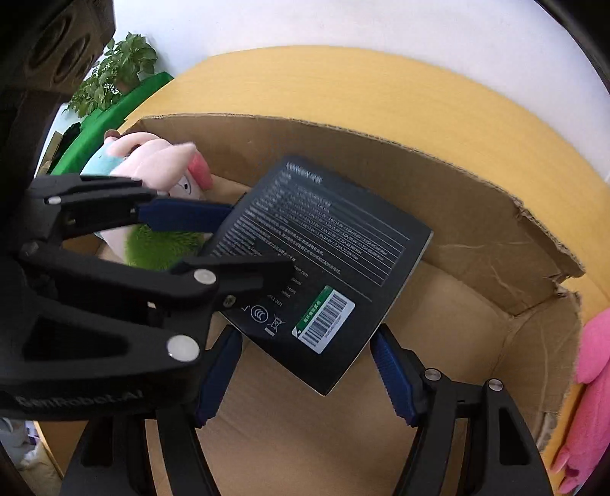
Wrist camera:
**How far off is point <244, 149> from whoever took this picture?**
about 15.1 centimetres

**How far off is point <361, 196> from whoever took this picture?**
about 11.7 centimetres

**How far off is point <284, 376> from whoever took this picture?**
about 13.2 centimetres

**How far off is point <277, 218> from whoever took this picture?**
about 12.1 centimetres

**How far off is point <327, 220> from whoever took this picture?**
about 11.7 centimetres

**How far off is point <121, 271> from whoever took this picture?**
about 6.3 centimetres

